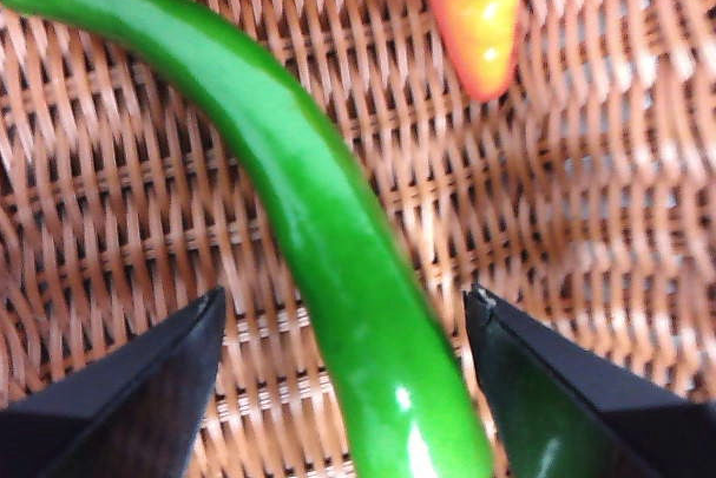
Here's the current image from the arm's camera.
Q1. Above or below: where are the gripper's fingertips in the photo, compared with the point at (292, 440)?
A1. The gripper's fingertips appear above the point at (292, 440) in the photo.

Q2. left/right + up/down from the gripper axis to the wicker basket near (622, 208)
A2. Move 6.7 centimeters to the right and 2.3 centimeters up.

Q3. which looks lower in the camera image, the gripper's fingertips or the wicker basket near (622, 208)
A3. In the camera image, the gripper's fingertips appear lower than the wicker basket near (622, 208).

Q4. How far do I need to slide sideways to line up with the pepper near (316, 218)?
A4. Maybe 0.6 centimeters to the left.

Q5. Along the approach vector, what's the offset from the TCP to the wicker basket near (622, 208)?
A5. Estimated 0.6 centimeters.

